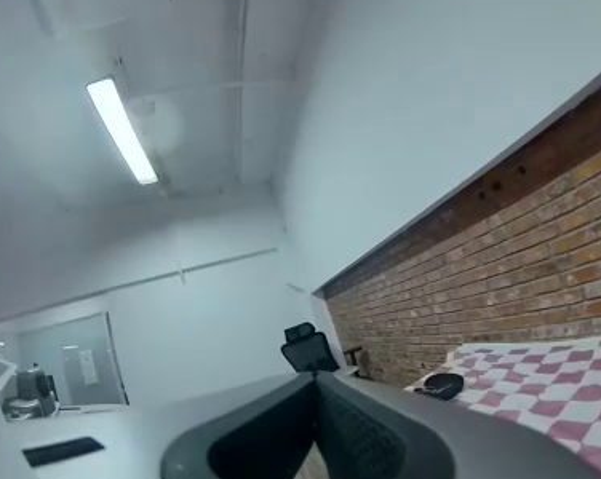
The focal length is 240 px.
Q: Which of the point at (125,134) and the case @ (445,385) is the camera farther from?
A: the point at (125,134)
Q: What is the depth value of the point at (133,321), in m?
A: 2.54 metres
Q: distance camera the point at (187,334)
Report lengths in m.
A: 2.60 metres
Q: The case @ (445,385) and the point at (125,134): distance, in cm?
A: 250 centimetres
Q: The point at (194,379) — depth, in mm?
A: 2418 millimetres
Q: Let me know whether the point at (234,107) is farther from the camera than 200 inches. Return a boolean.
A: false
